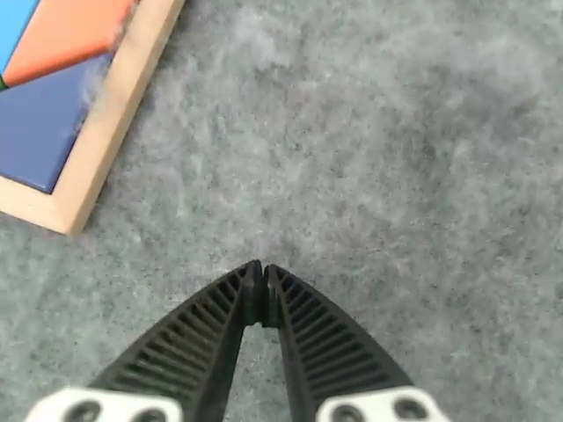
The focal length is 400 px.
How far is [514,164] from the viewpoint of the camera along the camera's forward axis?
0.143 meters

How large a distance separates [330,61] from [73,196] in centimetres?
9.7

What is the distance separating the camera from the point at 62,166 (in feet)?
0.418

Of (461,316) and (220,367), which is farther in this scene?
(461,316)

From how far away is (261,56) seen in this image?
0.140 meters

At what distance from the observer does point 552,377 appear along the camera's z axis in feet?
0.452

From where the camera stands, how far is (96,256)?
0.132m

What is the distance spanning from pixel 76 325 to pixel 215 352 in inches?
2.58

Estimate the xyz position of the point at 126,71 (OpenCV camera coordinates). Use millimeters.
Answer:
(-49, -44, 130)

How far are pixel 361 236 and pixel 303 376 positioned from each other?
65 millimetres

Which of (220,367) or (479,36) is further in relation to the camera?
(479,36)

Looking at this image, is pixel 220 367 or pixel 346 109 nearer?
pixel 220 367

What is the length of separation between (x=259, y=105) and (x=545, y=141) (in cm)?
10.3

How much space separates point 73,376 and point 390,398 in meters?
0.104

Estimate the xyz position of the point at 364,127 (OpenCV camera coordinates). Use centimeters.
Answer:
(3.1, -2.8, 14.1)

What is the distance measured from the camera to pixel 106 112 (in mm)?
130

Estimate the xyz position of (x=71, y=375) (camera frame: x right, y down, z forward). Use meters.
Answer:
(-0.066, 0.055, 0.129)

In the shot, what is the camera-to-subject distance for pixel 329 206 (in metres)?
0.137

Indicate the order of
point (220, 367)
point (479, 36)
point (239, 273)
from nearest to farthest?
point (220, 367) → point (239, 273) → point (479, 36)

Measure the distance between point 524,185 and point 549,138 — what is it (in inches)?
0.78

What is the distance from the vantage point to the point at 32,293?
130 mm

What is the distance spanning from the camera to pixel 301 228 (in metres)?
0.136

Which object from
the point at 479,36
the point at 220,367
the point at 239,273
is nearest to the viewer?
the point at 220,367
